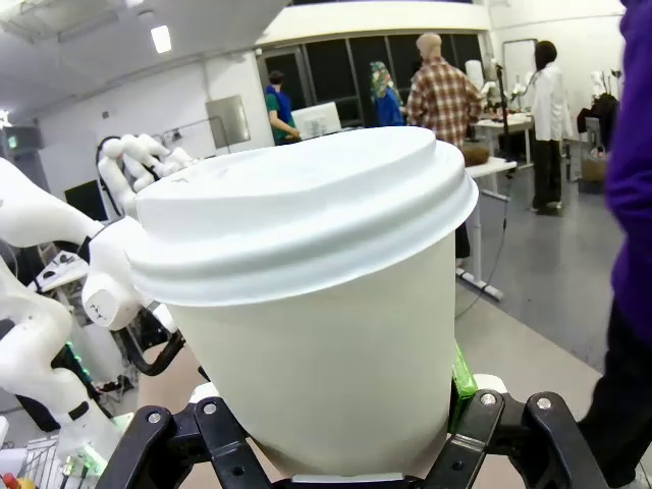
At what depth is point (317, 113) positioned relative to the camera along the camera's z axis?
191.79 inches

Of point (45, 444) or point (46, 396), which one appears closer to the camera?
point (46, 396)

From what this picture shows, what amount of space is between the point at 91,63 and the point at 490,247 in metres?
4.816

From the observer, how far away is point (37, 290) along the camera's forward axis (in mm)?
1803

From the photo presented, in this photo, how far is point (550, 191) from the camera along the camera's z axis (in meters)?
3.256

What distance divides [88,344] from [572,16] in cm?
728.7

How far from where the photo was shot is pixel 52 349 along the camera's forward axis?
24.34 inches

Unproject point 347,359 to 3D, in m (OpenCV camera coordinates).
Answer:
(0.004, 0.020, 0.068)

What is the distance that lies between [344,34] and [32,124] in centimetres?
565.7

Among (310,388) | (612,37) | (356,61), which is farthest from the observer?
(356,61)

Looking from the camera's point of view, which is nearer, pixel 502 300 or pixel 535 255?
pixel 502 300

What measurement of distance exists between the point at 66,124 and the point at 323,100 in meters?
4.515

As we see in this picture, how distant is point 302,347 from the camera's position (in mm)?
66

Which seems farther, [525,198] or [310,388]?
[525,198]

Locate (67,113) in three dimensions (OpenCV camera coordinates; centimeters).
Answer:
(-435.8, -236.7, 489.6)

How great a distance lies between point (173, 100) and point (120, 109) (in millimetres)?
934

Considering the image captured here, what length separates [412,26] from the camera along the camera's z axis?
5.914 meters

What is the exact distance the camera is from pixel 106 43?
9.792 ft

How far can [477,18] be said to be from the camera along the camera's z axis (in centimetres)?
611.5

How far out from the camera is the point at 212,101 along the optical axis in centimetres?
567.7

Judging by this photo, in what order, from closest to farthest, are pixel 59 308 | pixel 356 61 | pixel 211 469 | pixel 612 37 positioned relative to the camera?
1. pixel 211 469
2. pixel 59 308
3. pixel 612 37
4. pixel 356 61

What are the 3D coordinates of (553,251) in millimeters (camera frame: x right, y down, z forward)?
(1799, -21, 2565)

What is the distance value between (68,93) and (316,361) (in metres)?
6.312
